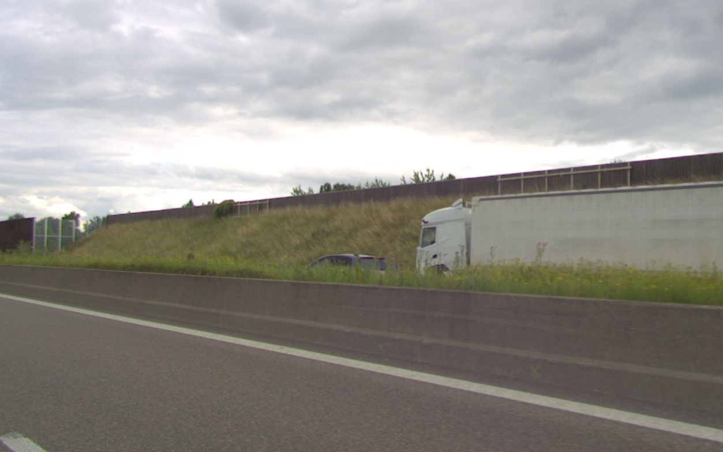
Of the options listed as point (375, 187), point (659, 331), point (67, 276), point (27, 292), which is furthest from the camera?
point (375, 187)

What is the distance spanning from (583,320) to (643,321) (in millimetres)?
637

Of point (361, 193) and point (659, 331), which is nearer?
point (659, 331)

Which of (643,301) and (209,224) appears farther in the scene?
(209,224)

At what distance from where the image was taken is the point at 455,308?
6.99 m

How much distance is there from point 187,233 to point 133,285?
211ft

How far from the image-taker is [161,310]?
502 inches

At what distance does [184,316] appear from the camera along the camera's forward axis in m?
12.0

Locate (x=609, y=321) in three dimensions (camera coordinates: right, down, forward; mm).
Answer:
(2493, 930, 5542)

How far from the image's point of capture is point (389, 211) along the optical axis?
50.3 meters

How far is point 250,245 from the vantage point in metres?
59.4

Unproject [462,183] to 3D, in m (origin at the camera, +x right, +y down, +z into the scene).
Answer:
(8.39, -3.43, 47.09)

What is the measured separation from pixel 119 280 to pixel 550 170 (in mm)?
33265

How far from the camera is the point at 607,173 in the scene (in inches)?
1487

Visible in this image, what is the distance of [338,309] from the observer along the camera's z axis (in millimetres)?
8677

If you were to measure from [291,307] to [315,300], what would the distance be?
2.05 feet

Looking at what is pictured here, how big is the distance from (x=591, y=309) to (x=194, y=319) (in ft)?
26.9

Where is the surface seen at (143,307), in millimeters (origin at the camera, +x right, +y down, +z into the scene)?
(-4824, 1774, 13450)

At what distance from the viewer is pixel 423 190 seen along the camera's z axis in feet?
165

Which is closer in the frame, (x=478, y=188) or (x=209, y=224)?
(x=478, y=188)

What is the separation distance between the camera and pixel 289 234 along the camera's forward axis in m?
57.3

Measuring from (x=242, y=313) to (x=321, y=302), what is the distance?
7.06 feet

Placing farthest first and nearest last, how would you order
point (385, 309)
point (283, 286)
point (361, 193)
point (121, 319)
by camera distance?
point (361, 193) > point (121, 319) > point (283, 286) > point (385, 309)
